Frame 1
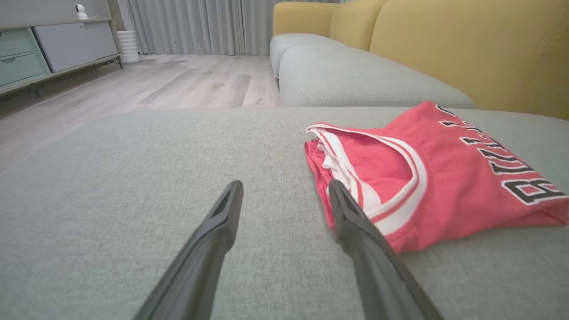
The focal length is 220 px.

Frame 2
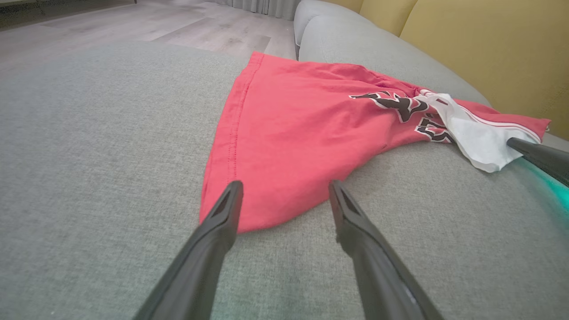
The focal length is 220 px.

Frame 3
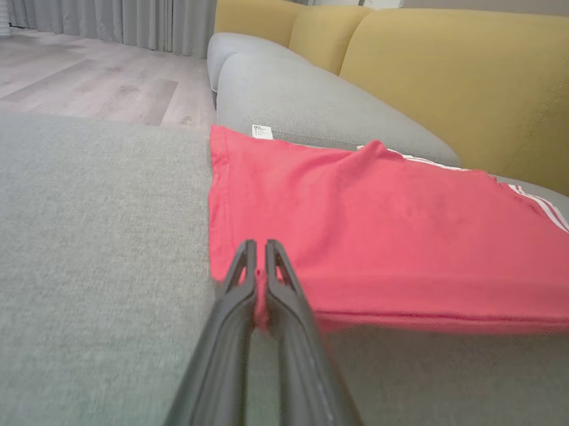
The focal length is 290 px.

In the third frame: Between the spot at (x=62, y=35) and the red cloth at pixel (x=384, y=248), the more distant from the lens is the spot at (x=62, y=35).
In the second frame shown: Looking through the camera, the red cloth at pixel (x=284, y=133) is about 19 cm away.
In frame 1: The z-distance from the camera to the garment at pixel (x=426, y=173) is 17 cm.
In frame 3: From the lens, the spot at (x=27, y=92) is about 131 cm away.
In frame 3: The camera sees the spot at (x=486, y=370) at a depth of 17 cm.
